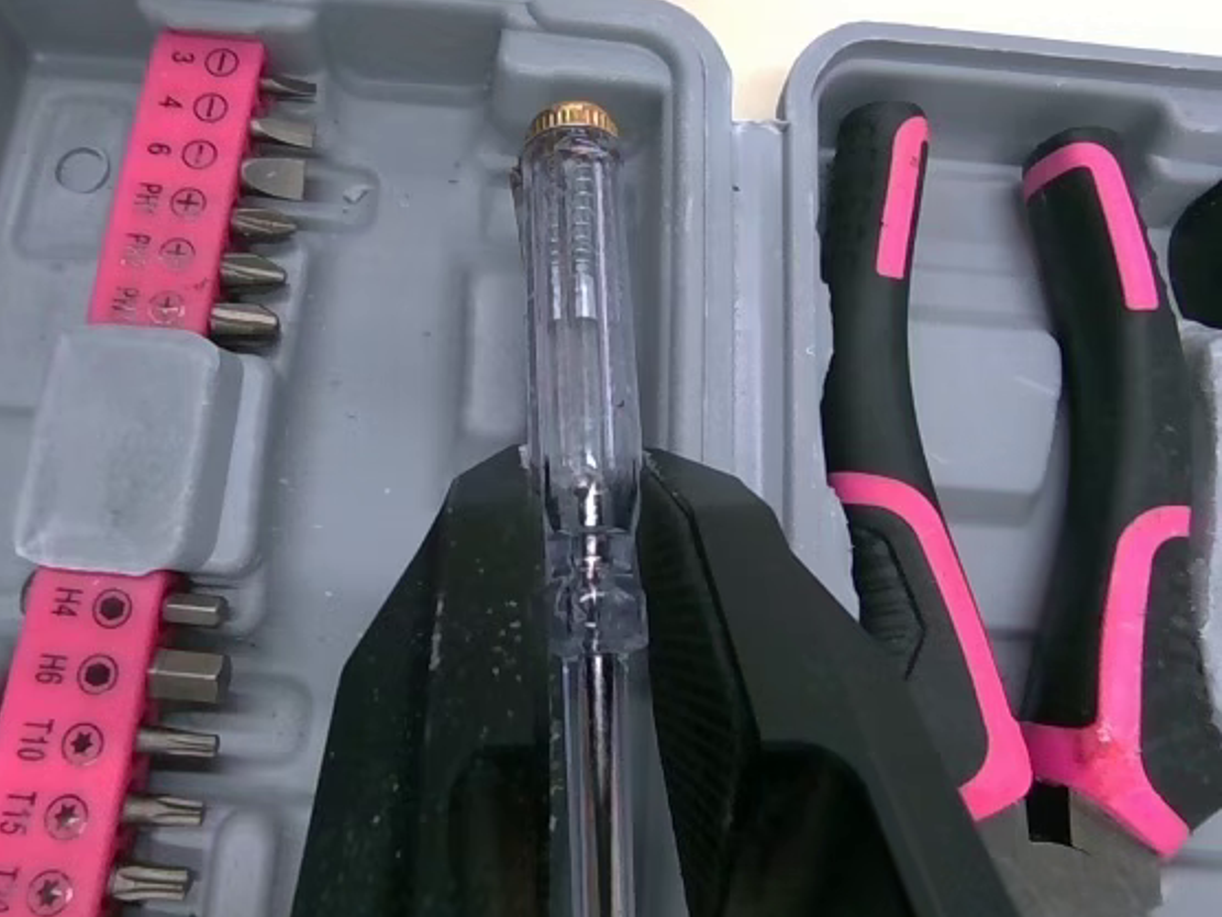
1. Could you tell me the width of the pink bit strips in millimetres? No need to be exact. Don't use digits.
sixteen millimetres
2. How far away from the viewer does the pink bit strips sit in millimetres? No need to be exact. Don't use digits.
one hundred seventeen millimetres
